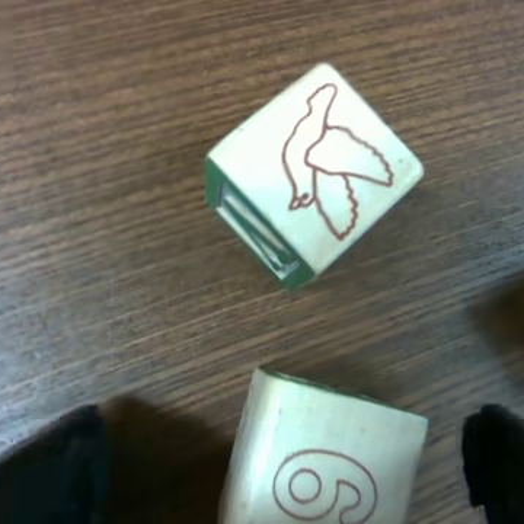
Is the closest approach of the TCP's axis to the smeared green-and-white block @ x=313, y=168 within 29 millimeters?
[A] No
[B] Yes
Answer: [A]
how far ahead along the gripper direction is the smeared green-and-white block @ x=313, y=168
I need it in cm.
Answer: 1.3 centimeters
